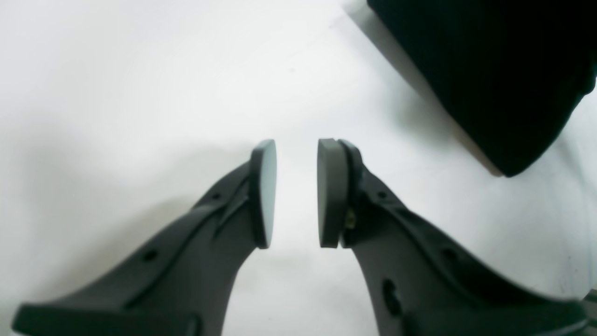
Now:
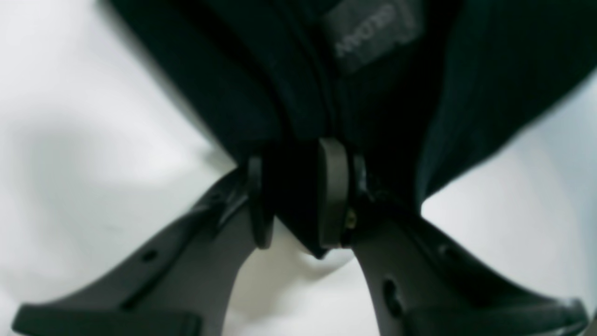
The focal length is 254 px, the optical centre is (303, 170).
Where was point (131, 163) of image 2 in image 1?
[306, 33]
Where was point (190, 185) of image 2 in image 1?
[341, 58]
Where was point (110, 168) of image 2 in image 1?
[291, 33]
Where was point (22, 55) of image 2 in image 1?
out of view
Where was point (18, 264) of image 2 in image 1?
[207, 78]
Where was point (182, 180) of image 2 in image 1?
[336, 53]
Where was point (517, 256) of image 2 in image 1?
[553, 184]
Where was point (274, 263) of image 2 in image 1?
[380, 127]
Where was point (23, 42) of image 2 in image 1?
out of view
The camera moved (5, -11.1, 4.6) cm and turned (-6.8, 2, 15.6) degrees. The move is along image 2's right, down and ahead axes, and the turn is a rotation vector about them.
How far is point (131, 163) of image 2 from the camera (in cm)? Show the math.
Same point in image 1: (306, 33)
Lens distortion: small
Without the rotation = (306, 33) rotated by (6.8, -2, -15.6) degrees = (253, -3)
Shift in y = -3 - 163 = -166 px
Pixels from centre = -3 - 170 = -173 px
Depth = (focal length * move down - pixels from centre * move ahead) / shift = (254 * (-11.1) - (-173) * 4.6) / (-166) = (-2819.4 - (-795.8)) / (-166) = -2023.6 / (-166) = 12.2 cm
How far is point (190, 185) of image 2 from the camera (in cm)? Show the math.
Same point in image 1: (341, 58)
Lens distortion: small
Without the rotation = (341, 58) rotated by (6.8, -2, -15.6) degrees = (297, 15)
Shift in y = 15 - 185 = -170 px
Pixels from centre = 15 - 170 = -155 px
Depth = (focal length * move down - pixels from centre * move ahead) / shift = (254 * (-11.1) - (-155) * 4.6) / (-170) = (-2819.4 - (-713)) / (-170) = -2106.4 / (-170) = 12.4 cm
